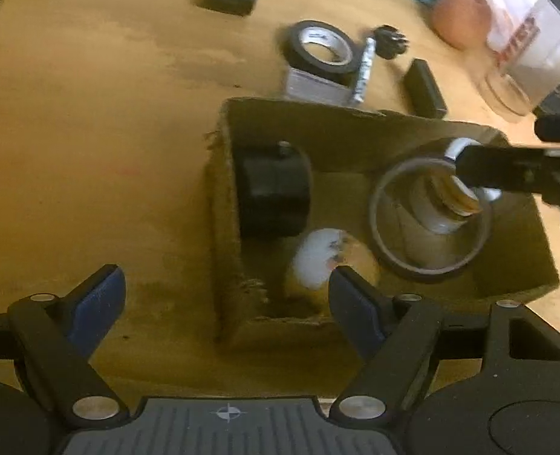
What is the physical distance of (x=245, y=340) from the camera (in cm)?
24.2

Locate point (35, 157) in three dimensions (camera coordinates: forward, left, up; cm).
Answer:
(27.6, 16.8, 4.6)

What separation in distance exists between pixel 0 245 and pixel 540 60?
1.706 feet

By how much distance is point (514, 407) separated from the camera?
6.1 centimetres

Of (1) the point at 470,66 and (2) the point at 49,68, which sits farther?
(1) the point at 470,66

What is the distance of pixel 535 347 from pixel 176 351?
0.698ft

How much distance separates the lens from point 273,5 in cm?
43.3

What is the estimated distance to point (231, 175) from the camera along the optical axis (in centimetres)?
23.0

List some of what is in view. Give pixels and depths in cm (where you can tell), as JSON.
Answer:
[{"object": "black tape roll", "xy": [320, 48], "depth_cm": 42.0}, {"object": "open cardboard box", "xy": [359, 138], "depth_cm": 31.2}, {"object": "clear tape ring", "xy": [426, 216]}, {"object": "round wooden table", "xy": [49, 108], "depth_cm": 29.5}, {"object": "black rectangular block", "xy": [426, 88], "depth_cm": 40.2}]

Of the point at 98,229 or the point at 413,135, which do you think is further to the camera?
the point at 413,135

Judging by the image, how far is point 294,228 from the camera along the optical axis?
0.888 feet

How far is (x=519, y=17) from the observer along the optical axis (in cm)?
50.9

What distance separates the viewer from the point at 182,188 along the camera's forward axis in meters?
0.305

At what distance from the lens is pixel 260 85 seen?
1.224 ft

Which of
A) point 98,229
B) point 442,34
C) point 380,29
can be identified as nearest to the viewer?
point 98,229

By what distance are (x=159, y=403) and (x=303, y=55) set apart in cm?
36.7

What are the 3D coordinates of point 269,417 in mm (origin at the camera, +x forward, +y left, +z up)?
(63, 1, -28)

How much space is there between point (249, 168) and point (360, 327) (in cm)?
15.0
